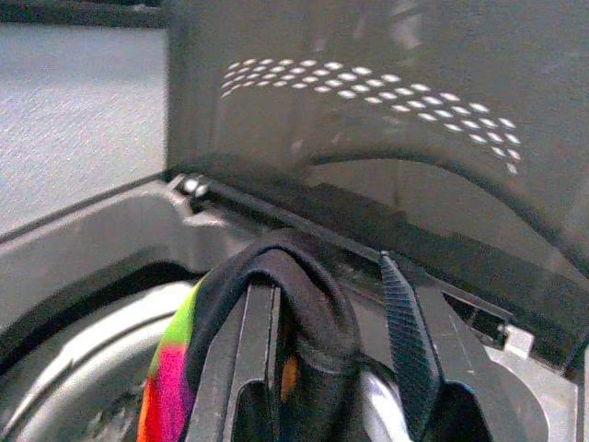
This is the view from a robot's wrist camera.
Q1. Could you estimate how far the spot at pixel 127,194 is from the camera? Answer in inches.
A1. Roughly 16.0 in.

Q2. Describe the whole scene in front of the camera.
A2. A dark piece of fabric with bright yellow-green, pink and orange parts is held up by a gripper over the open top of a grey washing machine. The raised lid behind it is dark and shiny, with a curved band of small light reflections. A pale wall is visible at the upper left.

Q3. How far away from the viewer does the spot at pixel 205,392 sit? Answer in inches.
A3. Roughly 2.6 in.

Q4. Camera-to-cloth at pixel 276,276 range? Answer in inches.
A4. Roughly 3.6 in.

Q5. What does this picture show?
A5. It shows a gripper holding dark fabric with bright coloured parts at the opening of a top-loading washing machine.

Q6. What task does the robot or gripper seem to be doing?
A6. It seems to be moving a piece of laundry into or out of a washing machine.

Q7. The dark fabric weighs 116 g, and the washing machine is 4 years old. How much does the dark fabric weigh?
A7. 116 g

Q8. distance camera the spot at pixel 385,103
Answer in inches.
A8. Roughly 11.7 in.

